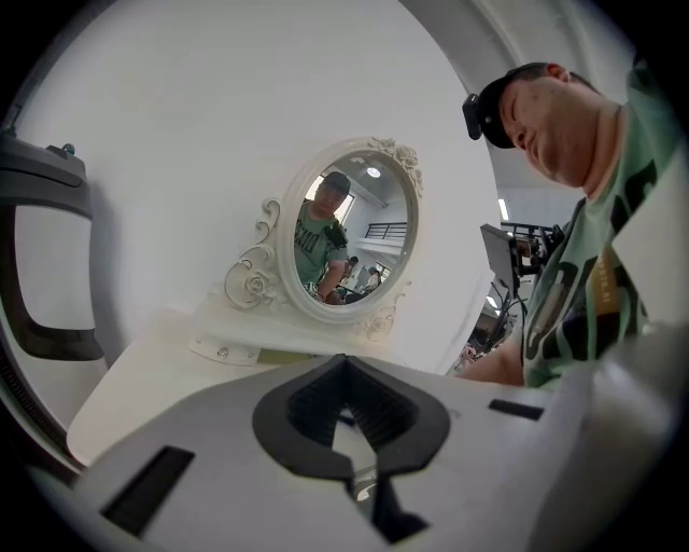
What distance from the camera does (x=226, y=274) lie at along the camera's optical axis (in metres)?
0.374

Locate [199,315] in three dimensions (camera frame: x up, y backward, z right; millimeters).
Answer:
(-93, -300, -338)

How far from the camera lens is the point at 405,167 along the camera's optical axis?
1.703 feet

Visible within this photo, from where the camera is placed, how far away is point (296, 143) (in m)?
0.388

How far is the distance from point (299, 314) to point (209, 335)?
0.264 m

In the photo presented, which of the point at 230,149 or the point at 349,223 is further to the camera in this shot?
the point at 349,223

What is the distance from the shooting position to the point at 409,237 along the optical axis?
0.651 m

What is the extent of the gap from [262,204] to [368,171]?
14.58 inches

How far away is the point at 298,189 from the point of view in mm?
400

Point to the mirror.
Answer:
[345,233]

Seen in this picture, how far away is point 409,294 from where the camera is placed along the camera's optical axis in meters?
0.710

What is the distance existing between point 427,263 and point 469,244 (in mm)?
496

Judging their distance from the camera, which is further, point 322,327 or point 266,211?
point 322,327

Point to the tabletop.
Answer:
(140, 377)

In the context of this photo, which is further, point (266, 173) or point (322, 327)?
point (322, 327)

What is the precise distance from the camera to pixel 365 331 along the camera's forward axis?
2.118 feet

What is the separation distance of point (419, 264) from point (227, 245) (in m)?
0.727

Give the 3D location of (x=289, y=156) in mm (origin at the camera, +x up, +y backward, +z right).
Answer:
(341, -392, -159)

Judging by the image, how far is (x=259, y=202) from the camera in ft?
1.299
